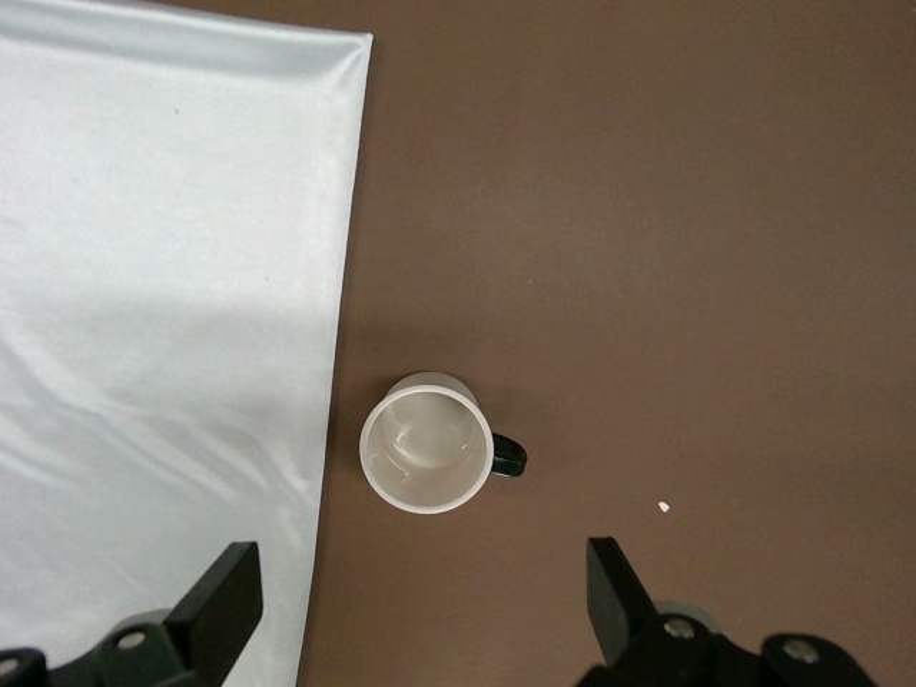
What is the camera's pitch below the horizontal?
84 degrees
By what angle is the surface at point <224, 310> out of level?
0 degrees
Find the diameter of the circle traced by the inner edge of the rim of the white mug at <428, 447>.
88 mm
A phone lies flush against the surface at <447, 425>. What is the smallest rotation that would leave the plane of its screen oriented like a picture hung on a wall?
88 degrees
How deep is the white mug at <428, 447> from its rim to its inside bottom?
86 mm
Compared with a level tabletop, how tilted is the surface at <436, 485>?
90 degrees
